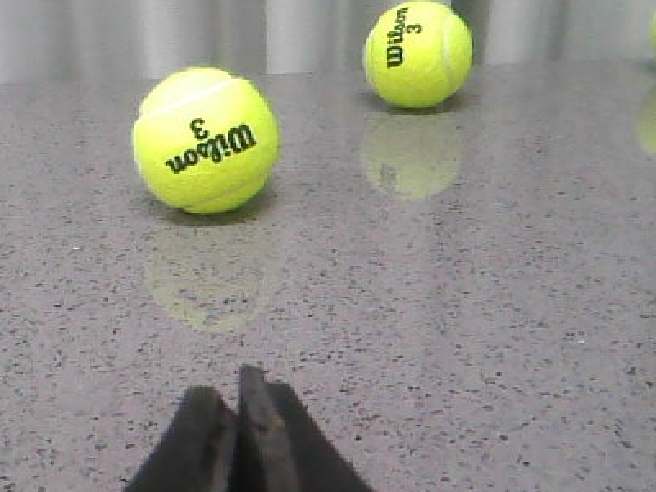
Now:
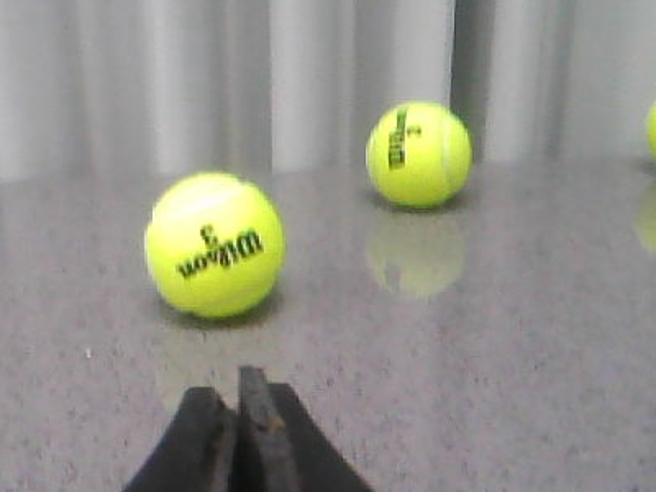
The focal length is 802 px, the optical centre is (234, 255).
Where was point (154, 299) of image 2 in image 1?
[143, 195]
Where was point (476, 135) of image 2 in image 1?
[477, 37]
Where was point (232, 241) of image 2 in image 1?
[223, 136]
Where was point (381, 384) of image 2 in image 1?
[375, 275]
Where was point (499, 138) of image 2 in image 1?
[499, 40]
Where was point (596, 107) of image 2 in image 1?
[600, 8]
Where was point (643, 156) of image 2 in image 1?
[647, 58]
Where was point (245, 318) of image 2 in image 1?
[236, 213]
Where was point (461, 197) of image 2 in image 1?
[460, 97]
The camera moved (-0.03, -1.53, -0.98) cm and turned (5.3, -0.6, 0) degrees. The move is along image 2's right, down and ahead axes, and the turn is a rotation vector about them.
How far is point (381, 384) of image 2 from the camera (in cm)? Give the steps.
Match in image 1: (375, 275)
Lens distortion: small
Without the rotation = (375, 275) rotated by (-5.3, 0.6, 0) degrees = (385, 350)
Parallax in y = 350 - 384 = -34 px
Pixels from centre = 350 - 255 = 95 px
Depth = (focal length * move down - pixels from centre * move ahead) / parallax = (802 * (-1.53) - 95 * (-0.98)) / (-34) = (-1227.06 - (-93.1)) / (-34) = -1133.96 / (-34) = 33.4 cm
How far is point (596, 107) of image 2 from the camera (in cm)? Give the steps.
Match in image 1: (600, 8)
Lens distortion: small
Without the rotation = (600, 8) rotated by (-5.3, 0.6, 0) degrees = (601, 86)
Parallax in y = 86 - 107 = -21 px
Pixels from centre = 86 - 255 = -169 px
Depth = (focal length * move down - pixels from centre * move ahead) / parallax = (802 * (-1.53) - (-169) * (-0.98)) / (-21) = (-1227.06 - 165.62) / (-21) = -1392.68 / (-21) = 66.3 cm
